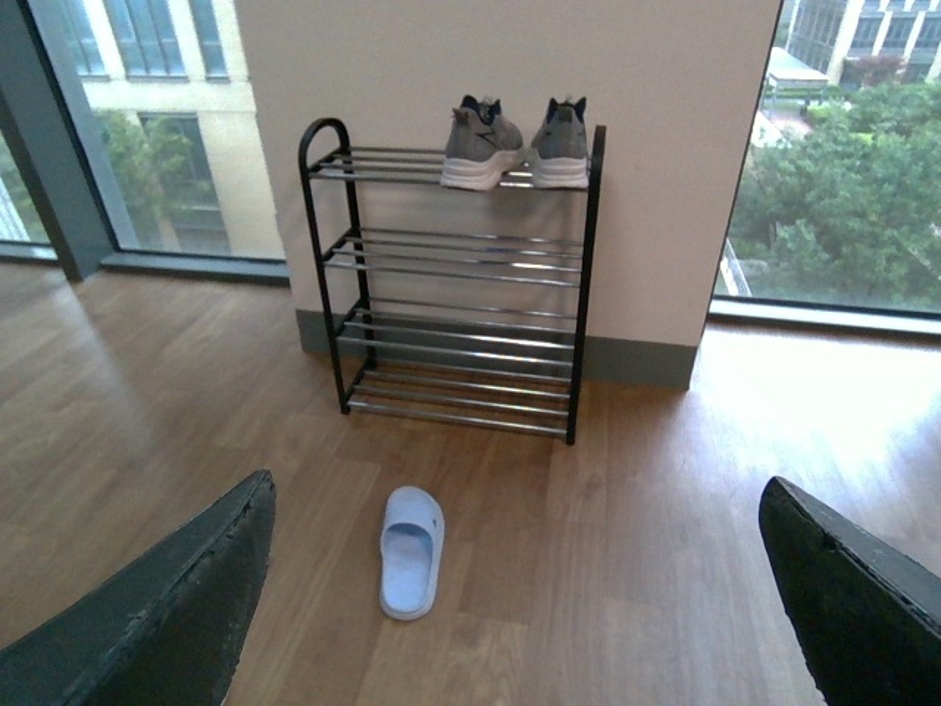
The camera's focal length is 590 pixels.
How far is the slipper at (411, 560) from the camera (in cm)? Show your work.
Actual size: about 19.7 cm
Edge pixels: (410, 620), (413, 487)
Size in pixels = sqrt((413 - 410)^2 + (620 - 487)^2) = 133 px
Distance from the camera = focal length * actual size / size in pixels = 590 * 19.7 / 133 = 87.4 cm
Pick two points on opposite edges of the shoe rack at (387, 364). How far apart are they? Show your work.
Actual size: about 52.8 cm
Edge pixels: (314, 258), (590, 285)
Size in pixels = sqrt((590 - 314)^2 + (285 - 258)^2) = 277 px
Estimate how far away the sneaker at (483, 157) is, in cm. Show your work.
Actual size: about 13.0 cm
Edge pixels: (478, 190), (494, 102)
Size in pixels = sqrt((494 - 478)^2 + (190 - 102)^2) = 89 px
Distance from the camera = focal length * actual size / size in pixels = 590 * 13.0 / 89 = 86.2 cm
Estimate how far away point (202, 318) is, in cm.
160.3
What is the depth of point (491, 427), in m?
1.153
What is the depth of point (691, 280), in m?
1.124
